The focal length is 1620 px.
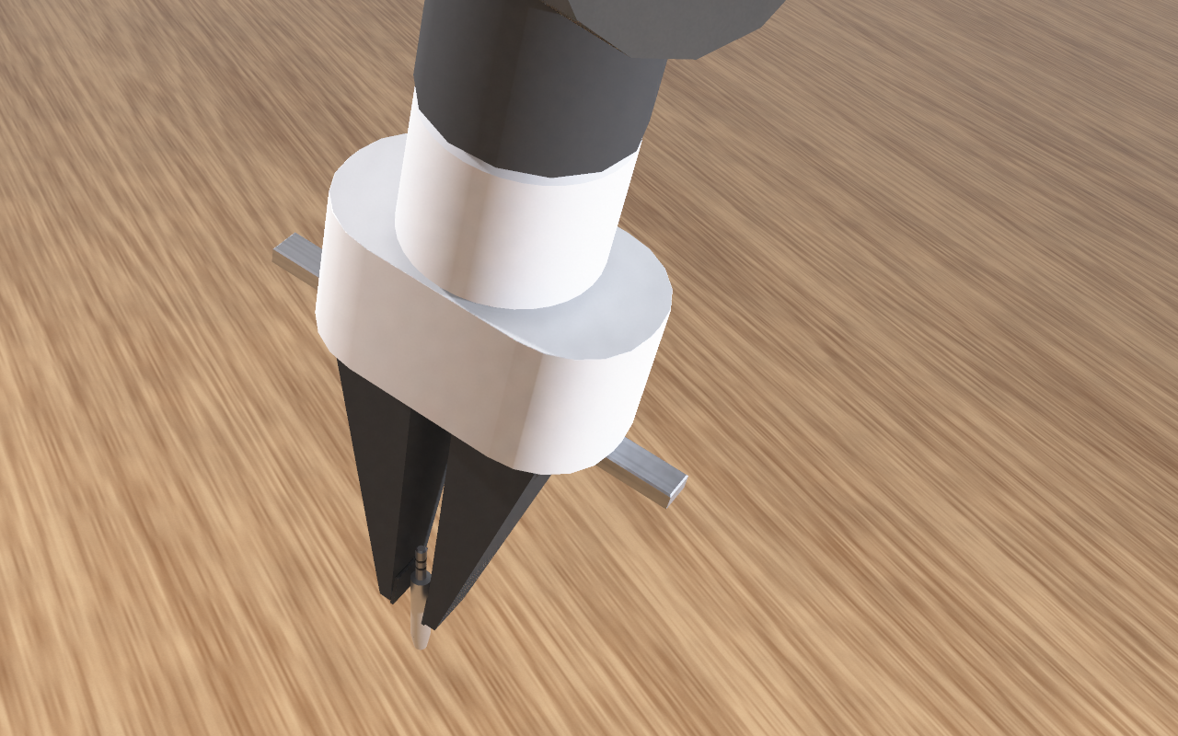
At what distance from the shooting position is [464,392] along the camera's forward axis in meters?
0.41

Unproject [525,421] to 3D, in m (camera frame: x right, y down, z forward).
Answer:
(-0.016, 0.013, 0.403)

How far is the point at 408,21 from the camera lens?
1.83 m

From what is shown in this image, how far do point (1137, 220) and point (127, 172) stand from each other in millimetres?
1095

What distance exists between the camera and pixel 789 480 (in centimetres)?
106.0

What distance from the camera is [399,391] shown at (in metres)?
0.42

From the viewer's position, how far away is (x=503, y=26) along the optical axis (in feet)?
1.09

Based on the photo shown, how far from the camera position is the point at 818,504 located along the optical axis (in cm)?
104.0

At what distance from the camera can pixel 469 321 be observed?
391 mm

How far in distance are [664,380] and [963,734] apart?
0.38m

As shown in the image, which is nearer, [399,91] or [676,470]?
[676,470]

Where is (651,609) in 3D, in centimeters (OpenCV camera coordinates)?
(3.4, 13.3, 89.0)

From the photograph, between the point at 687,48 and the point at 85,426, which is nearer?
the point at 687,48

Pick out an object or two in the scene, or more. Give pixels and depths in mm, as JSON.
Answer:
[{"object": "plug", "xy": [420, 599], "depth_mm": 517}]

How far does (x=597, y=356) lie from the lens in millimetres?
388

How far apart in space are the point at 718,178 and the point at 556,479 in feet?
2.16

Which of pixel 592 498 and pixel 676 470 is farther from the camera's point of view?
pixel 592 498

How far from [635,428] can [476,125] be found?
0.73 meters
